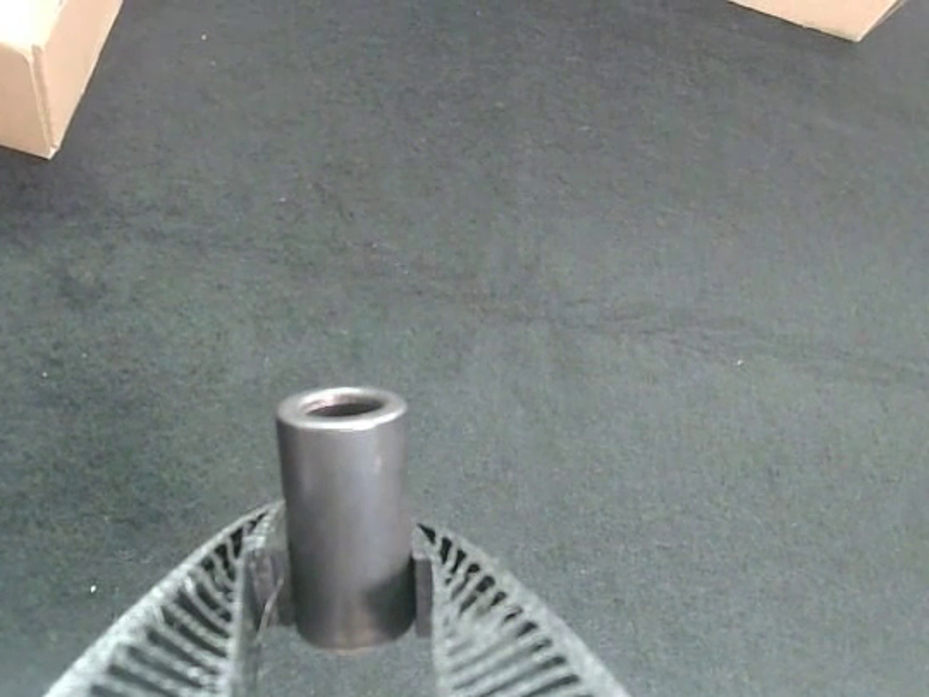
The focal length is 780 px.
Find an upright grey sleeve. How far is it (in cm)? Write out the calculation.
Position in the image: (341, 508)
Endpoints: (340, 387), (352, 647)
Span in pixels = sqrt((352 - 340)^2 + (647 - 387)^2) = 260 px
Real span ≈ 3.9 cm
Distance = focal length * real span / span in pixels = 780 * 3.9 / 260 = 11.7 cm
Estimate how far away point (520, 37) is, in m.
0.316
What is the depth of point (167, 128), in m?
0.253
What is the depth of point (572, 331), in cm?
26.0
